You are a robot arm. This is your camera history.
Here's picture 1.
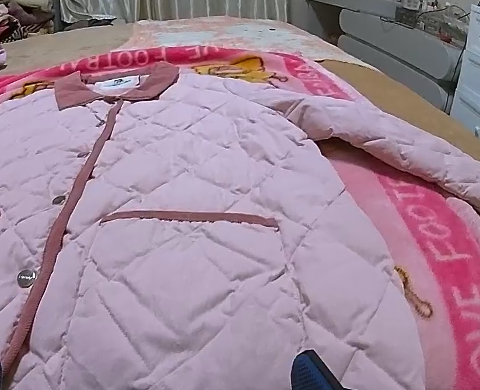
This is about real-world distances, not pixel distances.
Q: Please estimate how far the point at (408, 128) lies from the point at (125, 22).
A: I'd say 258 cm.
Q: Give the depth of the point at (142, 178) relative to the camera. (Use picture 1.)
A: I'd say 34 cm.
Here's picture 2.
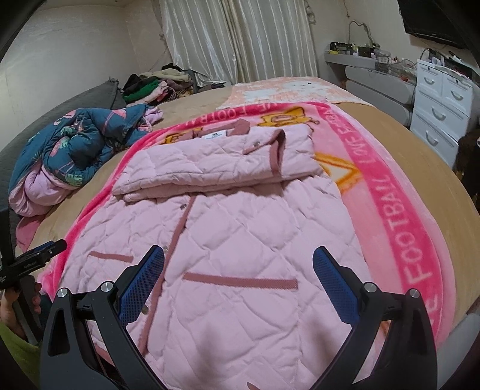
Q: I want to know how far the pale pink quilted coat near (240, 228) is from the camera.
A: Approximately 27 cm.
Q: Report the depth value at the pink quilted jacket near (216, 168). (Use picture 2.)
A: I'd say 33 cm.
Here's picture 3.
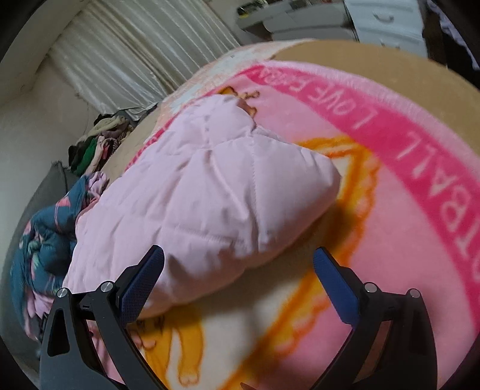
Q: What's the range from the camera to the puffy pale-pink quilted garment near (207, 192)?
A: Looks like 12 cm.
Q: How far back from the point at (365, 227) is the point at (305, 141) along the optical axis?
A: My estimate is 9 cm.
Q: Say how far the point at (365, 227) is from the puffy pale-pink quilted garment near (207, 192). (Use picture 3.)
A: Somewhere around 13 cm.
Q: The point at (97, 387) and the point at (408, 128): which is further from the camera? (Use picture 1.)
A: The point at (408, 128) is more distant.
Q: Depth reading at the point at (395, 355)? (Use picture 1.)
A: Looks like 19 cm.
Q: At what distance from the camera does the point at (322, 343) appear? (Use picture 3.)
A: Roughly 10 cm.
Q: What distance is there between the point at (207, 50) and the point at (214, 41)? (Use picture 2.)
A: Looks like 19 cm.
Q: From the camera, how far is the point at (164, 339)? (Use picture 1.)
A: Somewhere near 19 cm.
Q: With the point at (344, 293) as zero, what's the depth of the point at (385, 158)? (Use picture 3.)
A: It's 7 cm deeper.
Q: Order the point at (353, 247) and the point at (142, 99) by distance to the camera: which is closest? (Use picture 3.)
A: The point at (353, 247) is the nearer one.
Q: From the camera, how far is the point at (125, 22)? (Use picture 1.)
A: Somewhere near 247 cm.
